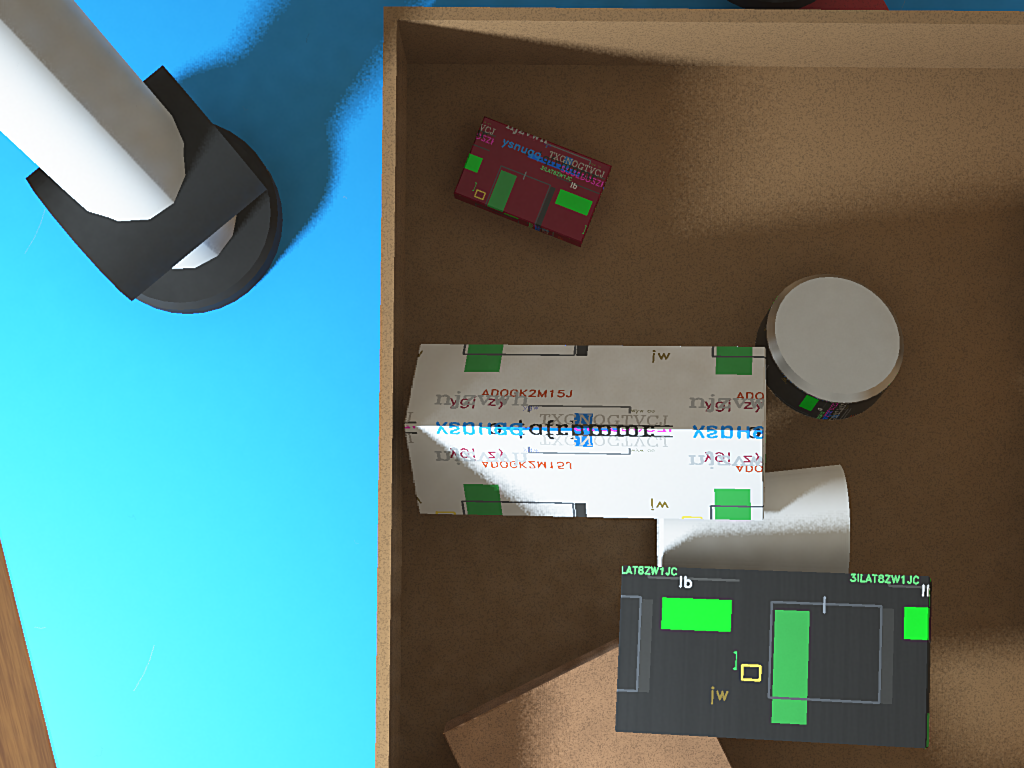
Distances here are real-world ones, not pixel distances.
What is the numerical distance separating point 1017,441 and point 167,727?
55.2 centimetres

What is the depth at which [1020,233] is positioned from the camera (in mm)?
1294

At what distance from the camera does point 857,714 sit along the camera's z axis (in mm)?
1145

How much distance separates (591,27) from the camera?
1.198 metres

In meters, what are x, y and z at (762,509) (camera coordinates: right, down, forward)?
(0.144, 0.072, 1.197)

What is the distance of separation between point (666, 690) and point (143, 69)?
504 millimetres

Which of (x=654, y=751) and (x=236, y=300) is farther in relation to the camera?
(x=236, y=300)

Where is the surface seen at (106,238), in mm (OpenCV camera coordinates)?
(-215, -77, 1105)

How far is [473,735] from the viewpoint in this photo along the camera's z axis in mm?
1210

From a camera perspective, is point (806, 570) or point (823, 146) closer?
point (806, 570)

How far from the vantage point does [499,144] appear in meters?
1.274

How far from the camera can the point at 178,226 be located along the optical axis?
1.119 meters

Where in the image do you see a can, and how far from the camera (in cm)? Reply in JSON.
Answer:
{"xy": [830, 346], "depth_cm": 123.9}

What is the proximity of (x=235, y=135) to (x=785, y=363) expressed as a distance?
14.18 inches

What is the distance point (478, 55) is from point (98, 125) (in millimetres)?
333

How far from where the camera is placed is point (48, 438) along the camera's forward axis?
1.289 metres

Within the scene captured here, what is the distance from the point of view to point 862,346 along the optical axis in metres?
1.242
